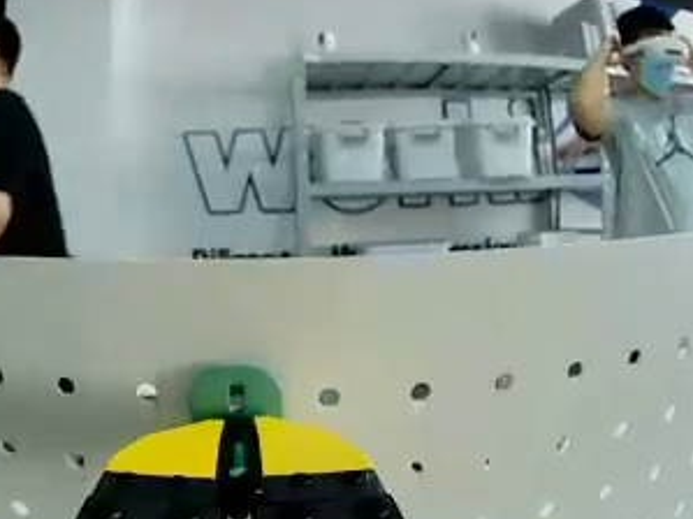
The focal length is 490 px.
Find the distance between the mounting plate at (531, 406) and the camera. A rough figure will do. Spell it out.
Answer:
fourteen centimetres
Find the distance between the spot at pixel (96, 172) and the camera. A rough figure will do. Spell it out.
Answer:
two hundred twenty-two centimetres
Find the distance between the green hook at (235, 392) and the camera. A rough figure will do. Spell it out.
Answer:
thirteen centimetres
